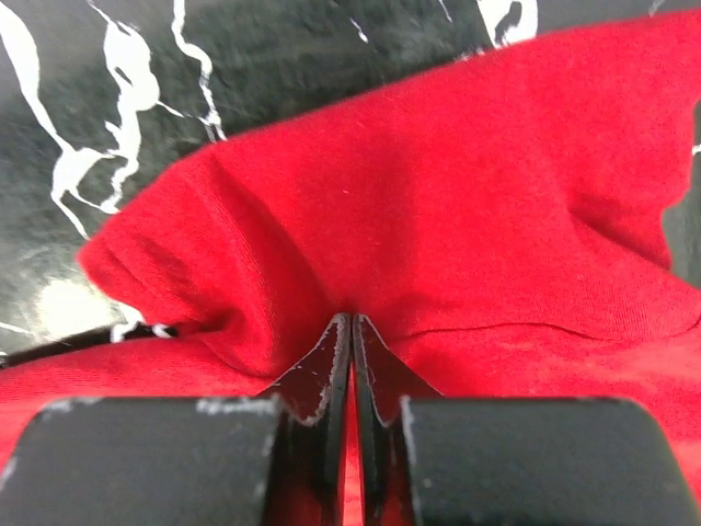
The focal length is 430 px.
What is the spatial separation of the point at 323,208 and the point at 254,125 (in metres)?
0.031

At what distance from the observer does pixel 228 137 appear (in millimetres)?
125

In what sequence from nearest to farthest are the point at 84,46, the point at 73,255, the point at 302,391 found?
the point at 302,391 → the point at 84,46 → the point at 73,255

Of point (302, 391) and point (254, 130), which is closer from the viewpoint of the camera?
point (302, 391)

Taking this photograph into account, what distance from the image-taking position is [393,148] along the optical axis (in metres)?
0.124

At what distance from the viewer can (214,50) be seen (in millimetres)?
116

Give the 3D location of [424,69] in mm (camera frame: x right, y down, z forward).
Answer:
(20, -57, 122)

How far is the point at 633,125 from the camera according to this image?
0.413ft

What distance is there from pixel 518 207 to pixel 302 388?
8.5cm

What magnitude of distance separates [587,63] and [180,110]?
0.376 ft

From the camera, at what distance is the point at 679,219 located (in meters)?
0.147

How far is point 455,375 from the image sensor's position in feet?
0.495

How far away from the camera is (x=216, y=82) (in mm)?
119

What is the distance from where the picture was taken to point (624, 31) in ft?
0.382

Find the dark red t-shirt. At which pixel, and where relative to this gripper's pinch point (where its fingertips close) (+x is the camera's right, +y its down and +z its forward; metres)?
[438,186], offset (0.027, -0.043, -0.021)

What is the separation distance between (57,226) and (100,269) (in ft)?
0.063

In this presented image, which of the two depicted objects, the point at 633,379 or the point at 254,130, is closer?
the point at 254,130

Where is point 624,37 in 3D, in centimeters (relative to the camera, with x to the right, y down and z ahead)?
(7.4, -6.3, 11.6)
